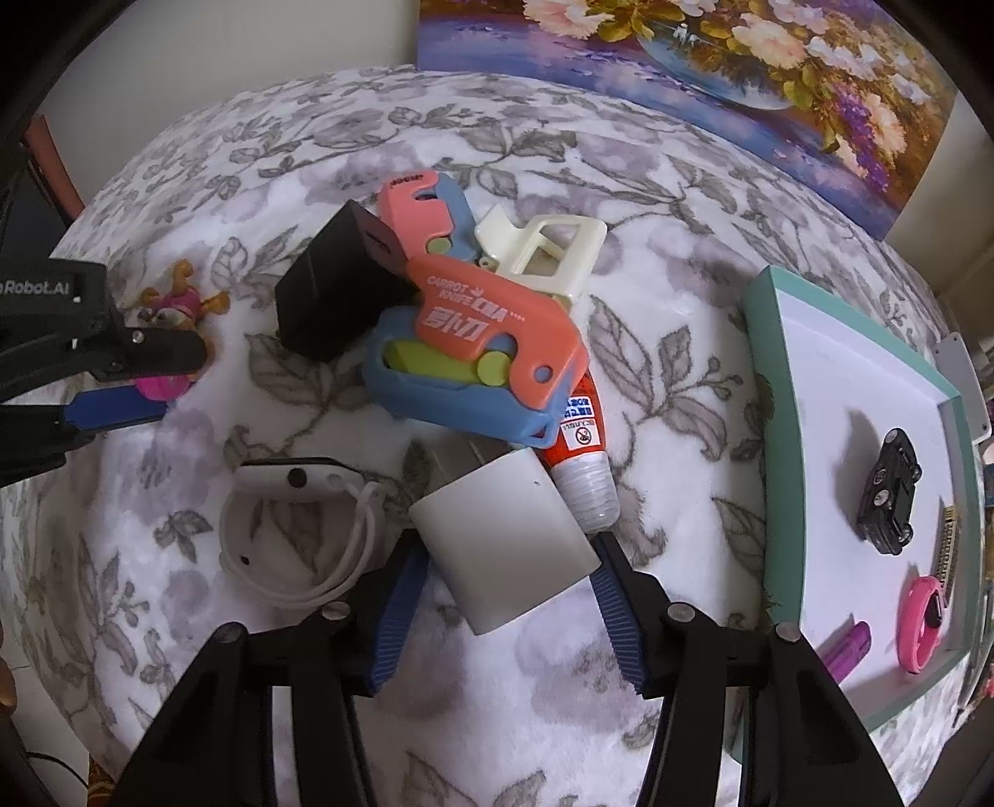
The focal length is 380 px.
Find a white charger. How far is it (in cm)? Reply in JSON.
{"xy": [504, 547], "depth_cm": 9.9}
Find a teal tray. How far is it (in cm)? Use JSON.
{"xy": [784, 414], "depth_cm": 12.4}
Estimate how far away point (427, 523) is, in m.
0.100
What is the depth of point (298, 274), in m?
0.123
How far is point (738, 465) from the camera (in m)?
0.140
